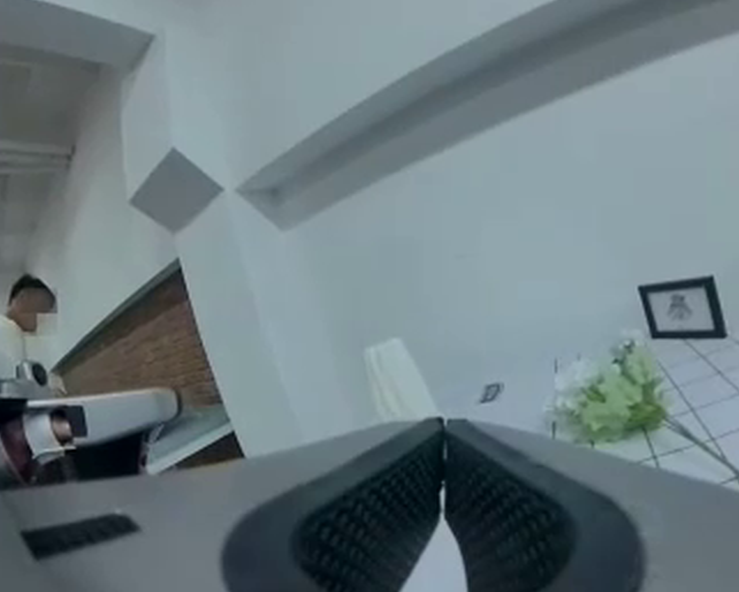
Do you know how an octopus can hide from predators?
An octopus can change the colour and texture of its skin to blend in with its surroundings.

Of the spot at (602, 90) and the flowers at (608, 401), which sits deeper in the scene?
The spot at (602, 90).

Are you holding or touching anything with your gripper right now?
No, my gripper's fingers are closed together and don't appear to be holding anything.

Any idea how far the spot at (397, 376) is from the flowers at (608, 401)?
About 0.246 metres.

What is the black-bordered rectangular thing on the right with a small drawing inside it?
A picture frame

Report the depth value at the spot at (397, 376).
About 0.391 metres.

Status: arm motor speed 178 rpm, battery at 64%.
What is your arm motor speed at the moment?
178 rpm

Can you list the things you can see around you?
I can see a bunch of green and white flowers, a framed picture, a white surface with a grid of dark lines, a brick wall, a person and some machinery on the left, and my gripper's fingers.

